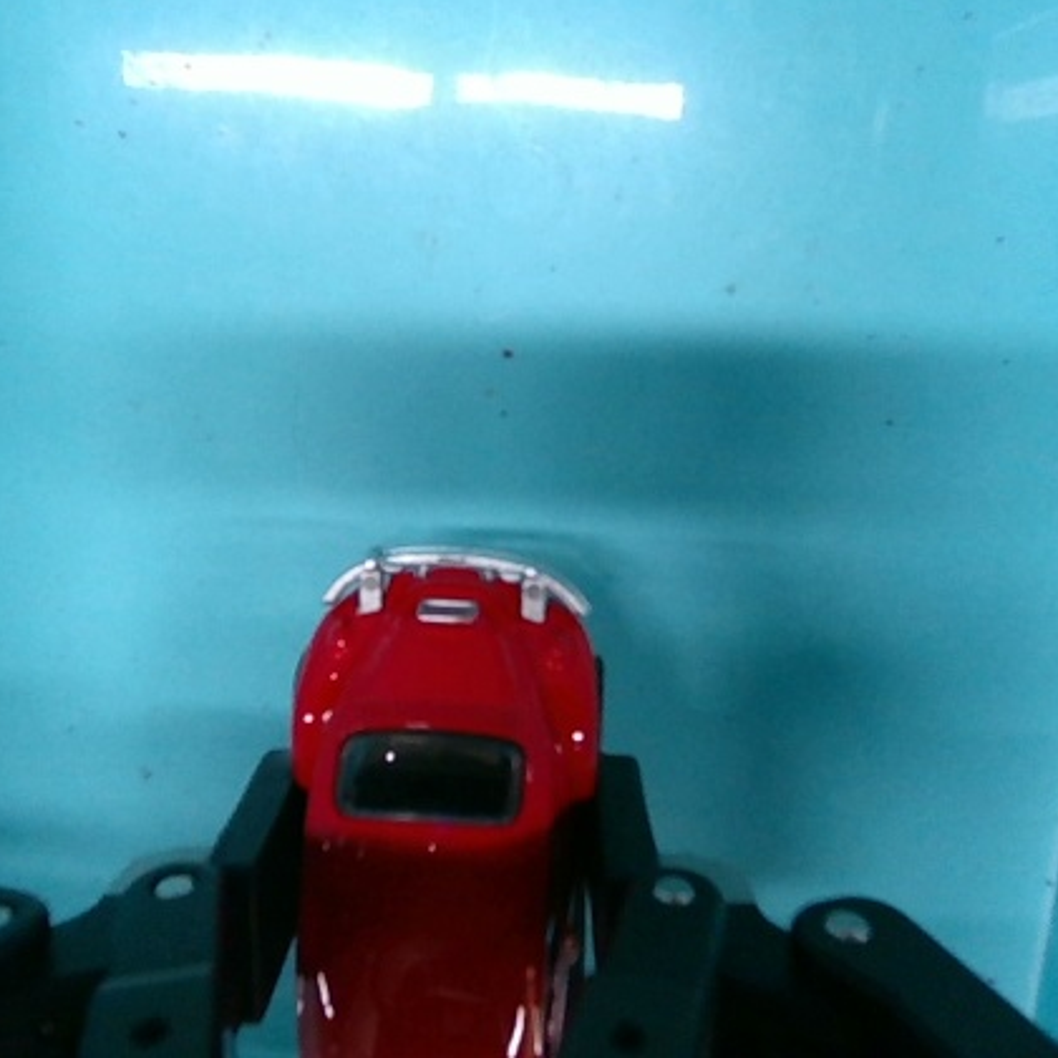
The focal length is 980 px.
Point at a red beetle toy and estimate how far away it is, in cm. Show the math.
Pixel: (439, 797)
Opposite edges: (308, 802), (585, 802)
Apparent span = 585 - 308 = 277 px
True span ~ 3.8 cm
Depth = focal length * true span / apparent span = 980 * 3.8 / 277 = 13.4 cm
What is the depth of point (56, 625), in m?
0.180
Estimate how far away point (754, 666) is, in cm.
17.8
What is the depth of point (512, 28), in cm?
15.5
